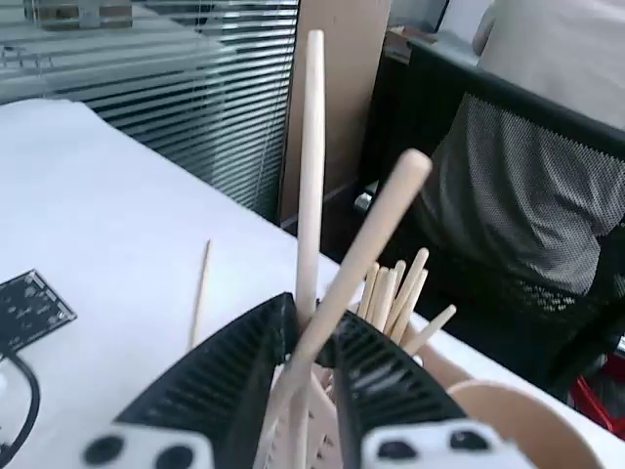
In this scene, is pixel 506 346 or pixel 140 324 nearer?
pixel 140 324

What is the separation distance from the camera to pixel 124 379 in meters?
0.360

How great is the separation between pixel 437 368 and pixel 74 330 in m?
0.310

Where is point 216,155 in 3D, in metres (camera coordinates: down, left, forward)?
(-0.207, 0.277, 1.153)

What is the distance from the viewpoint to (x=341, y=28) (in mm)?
1139

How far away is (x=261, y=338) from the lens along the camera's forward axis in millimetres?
111

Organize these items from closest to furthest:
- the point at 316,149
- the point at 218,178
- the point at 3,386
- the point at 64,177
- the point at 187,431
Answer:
the point at 187,431, the point at 316,149, the point at 3,386, the point at 64,177, the point at 218,178

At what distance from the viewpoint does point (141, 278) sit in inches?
17.62

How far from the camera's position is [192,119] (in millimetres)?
1044

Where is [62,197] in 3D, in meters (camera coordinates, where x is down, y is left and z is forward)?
(-0.044, 0.307, 0.522)

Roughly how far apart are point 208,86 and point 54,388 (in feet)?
2.757

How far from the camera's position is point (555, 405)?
1.430 feet

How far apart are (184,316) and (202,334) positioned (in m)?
0.029

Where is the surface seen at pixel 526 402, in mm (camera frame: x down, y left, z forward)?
(84, -103, 223)

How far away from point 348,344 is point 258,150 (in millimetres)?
1210

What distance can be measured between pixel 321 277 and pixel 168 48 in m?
0.678

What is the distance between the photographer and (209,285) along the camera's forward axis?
46.0cm

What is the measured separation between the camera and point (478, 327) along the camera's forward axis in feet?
2.760

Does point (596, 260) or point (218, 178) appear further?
point (218, 178)

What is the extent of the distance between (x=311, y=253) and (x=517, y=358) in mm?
791

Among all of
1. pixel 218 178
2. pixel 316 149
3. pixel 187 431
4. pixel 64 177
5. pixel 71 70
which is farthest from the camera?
pixel 218 178

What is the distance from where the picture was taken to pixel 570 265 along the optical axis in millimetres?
760

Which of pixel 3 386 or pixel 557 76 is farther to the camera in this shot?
pixel 557 76
